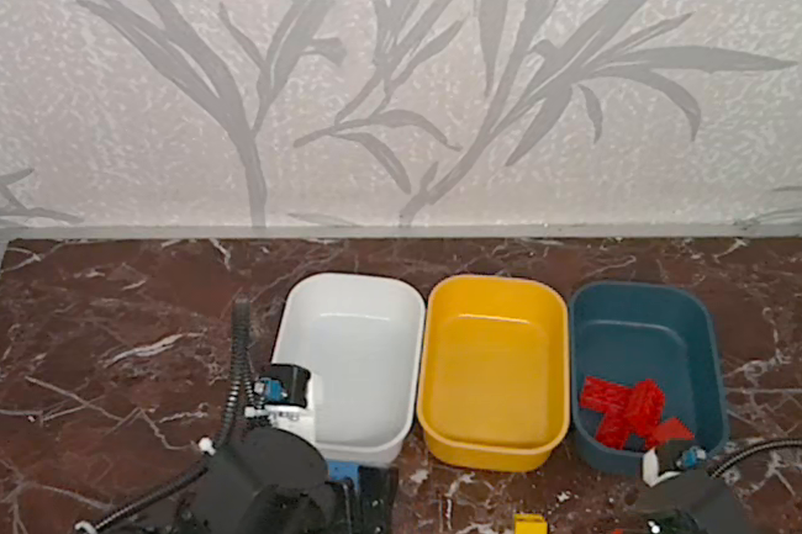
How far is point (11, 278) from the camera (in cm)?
118.8
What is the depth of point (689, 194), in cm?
124.0
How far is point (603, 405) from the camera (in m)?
1.019
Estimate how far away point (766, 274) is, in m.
1.193
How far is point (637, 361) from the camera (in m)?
1.117
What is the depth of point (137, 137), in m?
1.153
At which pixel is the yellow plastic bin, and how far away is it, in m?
(495, 354), 1.085 m
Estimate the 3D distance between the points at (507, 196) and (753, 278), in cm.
33.6
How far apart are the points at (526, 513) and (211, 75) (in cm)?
62.4
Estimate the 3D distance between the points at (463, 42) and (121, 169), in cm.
47.1
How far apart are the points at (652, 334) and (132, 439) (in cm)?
63.3
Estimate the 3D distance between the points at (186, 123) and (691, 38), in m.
0.615
